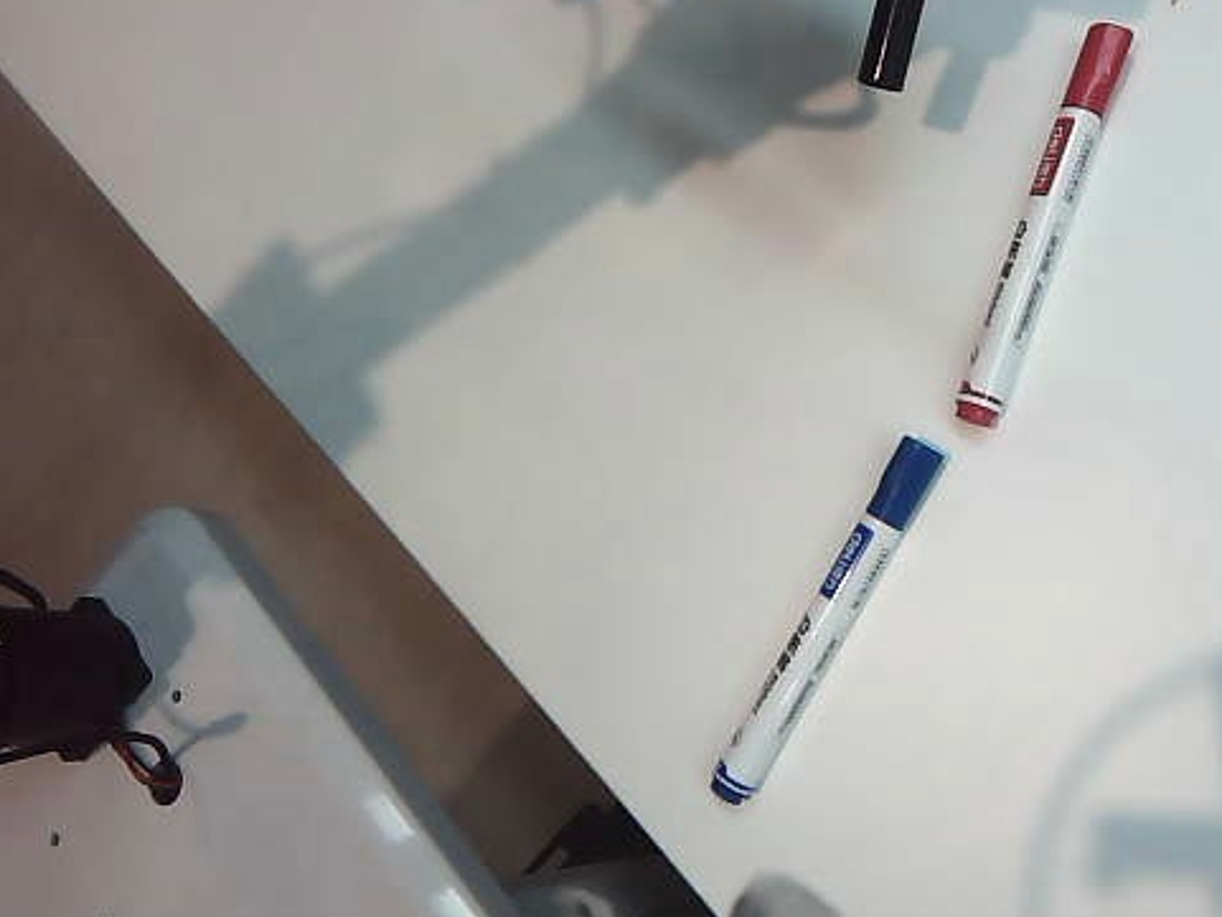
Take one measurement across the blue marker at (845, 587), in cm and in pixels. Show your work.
Physical span ≈ 14.4 cm
Opposite edges: (727, 798), (928, 442)
Span in pixels = sqrt((928 - 727)^2 + (798 - 442)^2) = 409 px
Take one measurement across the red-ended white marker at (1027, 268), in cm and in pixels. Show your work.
Physical span ≈ 14.4 cm
Opposite edges: (974, 424), (1112, 25)
Span in pixels = sqrt((1112 - 974)^2 + (424 - 25)^2) = 422 px
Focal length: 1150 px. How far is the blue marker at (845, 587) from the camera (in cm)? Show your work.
Depth = focal length * physical span / span in pixels = 1150 * 14.4 / 409 = 40.5 cm
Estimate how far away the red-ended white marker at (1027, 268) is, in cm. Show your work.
Depth = focal length * physical span / span in pixels = 1150 * 14.4 / 422 = 39.2 cm
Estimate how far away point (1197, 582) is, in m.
0.375
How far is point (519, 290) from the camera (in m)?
0.483
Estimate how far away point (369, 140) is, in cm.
52.3
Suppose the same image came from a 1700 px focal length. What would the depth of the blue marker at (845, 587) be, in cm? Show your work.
Depth = focal length * physical span / span in pixels = 1700 * 14.4 / 409 = 59.9 cm
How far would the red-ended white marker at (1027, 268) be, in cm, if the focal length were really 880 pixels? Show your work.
Depth = focal length * physical span / span in pixels = 880 * 14.4 / 422 = 30.0 cm
